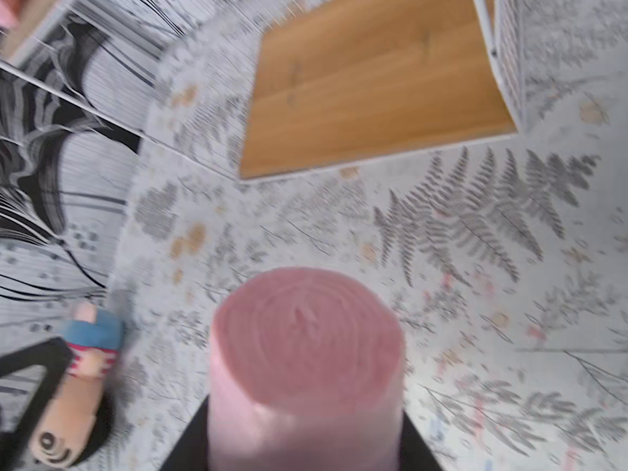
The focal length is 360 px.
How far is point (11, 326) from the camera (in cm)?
54.4
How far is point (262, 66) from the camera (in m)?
0.463
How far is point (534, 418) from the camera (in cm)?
21.6
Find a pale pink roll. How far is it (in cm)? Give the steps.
Location: (304, 374)
Edges: (209, 397), (403, 397)
Size in the image = 403 - 209 = 194 px
True size ≈ 3.9 cm
Depth = focal length * true size / size in the image = 360 * 3.9 / 194 = 7.2 cm
